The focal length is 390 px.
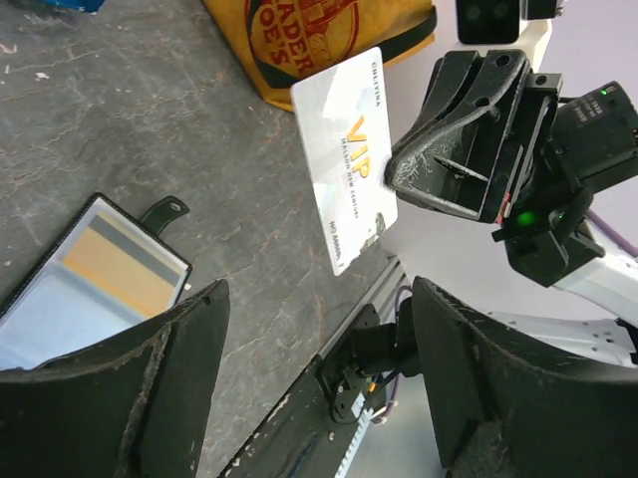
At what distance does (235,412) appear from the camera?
1.166 feet

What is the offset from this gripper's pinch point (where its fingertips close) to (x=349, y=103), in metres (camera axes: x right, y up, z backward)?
(0.012, 0.074, -0.005)

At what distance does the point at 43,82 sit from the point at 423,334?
0.34 m

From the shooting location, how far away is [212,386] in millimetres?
128

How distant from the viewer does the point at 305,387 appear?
1.460 feet

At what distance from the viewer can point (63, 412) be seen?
0.06 m

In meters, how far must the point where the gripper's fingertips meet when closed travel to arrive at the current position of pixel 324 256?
0.43

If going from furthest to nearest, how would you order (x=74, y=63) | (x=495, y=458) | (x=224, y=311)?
(x=74, y=63) → (x=224, y=311) → (x=495, y=458)

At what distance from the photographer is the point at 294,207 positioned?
21.66 inches

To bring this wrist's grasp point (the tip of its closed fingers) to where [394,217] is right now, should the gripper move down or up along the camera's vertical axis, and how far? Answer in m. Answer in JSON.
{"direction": "up", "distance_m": 0.031}

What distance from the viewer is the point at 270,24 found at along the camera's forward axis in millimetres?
493

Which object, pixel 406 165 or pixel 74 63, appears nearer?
pixel 406 165

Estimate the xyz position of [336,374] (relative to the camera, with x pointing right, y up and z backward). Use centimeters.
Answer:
(1.4, -16.9, -48.9)

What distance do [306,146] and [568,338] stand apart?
1.419ft

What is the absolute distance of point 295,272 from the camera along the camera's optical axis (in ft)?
1.65

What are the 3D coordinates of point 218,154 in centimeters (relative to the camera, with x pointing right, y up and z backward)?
(-12.2, 9.8, -44.9)

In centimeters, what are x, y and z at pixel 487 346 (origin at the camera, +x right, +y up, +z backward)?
(3.5, -2.3, -8.4)

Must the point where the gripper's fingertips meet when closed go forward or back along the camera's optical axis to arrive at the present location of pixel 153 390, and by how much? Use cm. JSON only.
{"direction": "back", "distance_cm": 6.6}

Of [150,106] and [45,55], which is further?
[150,106]

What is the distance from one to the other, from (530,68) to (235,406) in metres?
0.35

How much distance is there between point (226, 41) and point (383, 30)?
0.22 meters

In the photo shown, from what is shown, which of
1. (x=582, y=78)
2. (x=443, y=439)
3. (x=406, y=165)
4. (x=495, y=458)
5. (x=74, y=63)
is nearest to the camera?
(x=495, y=458)

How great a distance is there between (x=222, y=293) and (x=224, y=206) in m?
0.30

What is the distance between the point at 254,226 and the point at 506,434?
0.41m

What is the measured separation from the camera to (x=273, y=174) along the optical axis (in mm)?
532

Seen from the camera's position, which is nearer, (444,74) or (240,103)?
(444,74)

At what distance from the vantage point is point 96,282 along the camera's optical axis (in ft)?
0.92
